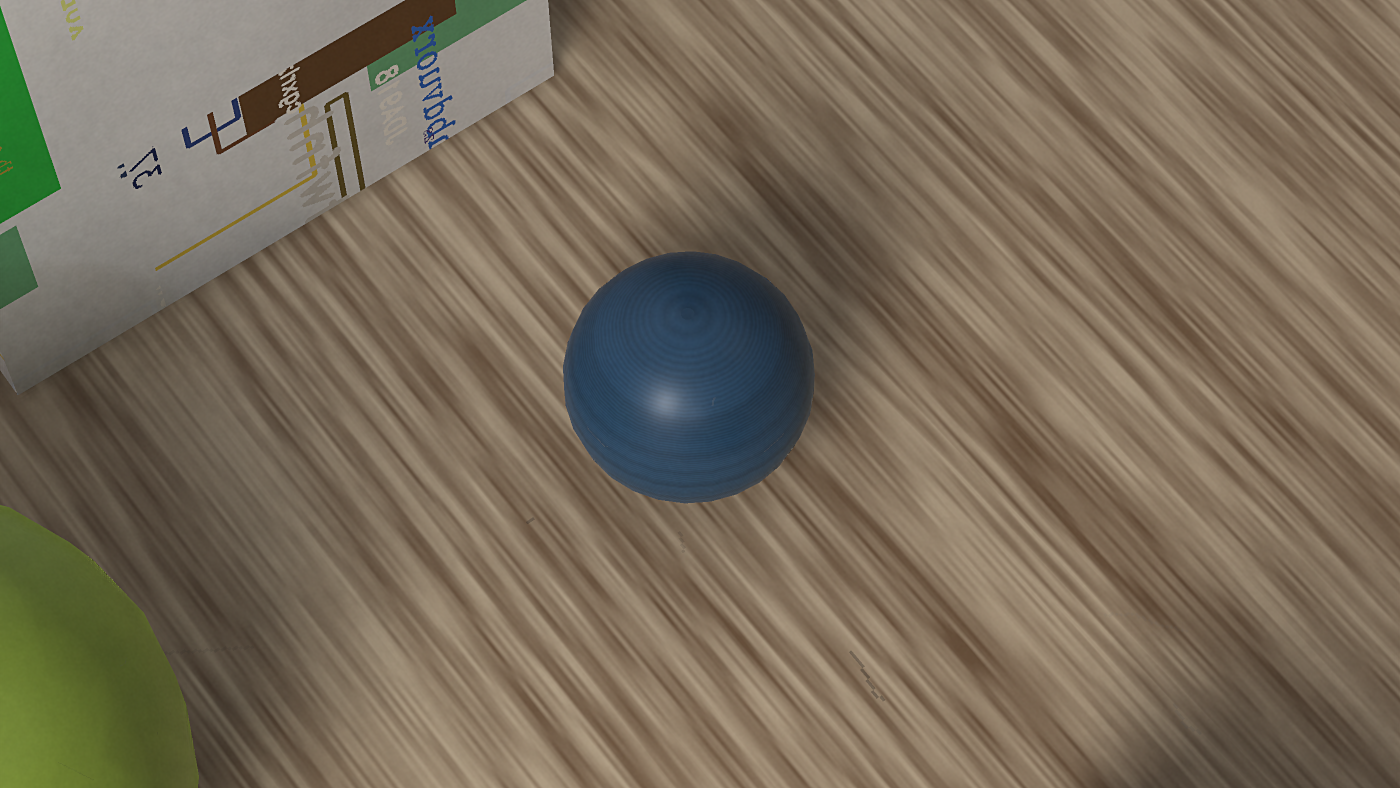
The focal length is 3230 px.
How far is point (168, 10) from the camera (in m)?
0.40
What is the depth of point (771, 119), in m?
0.47
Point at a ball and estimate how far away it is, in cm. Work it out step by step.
Pixel: (688, 377)
Opposite edges: (680, 252), (697, 502)
Size in pixels = √((697 - 680)² + (502 - 252)²) = 251 px
Actual size ≈ 3.3 cm
Depth = focal length × actual size / size in pixels = 3230 × 3.3 / 251 = 42.5 cm
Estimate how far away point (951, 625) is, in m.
0.43
